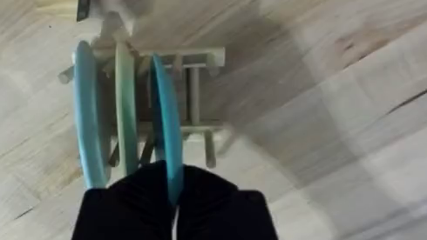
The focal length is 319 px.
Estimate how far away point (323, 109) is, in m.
0.287
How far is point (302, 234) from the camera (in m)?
0.352
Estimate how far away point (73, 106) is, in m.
0.299
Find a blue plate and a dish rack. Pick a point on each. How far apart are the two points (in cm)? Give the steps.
Blue plate: at (88, 118), depth ≈ 19.9 cm
Dish rack: at (195, 84), depth ≈ 27.5 cm
Difference in the image plane ≈ 8.2 cm
Depth difference = 27.5 - 19.9 = 7.6 cm
Distance = √(difference in the image plane² + depth difference²) = √(8.2² + 7.6²) = 11.2 cm
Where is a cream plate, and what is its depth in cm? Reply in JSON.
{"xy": [124, 100], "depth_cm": 19.9}
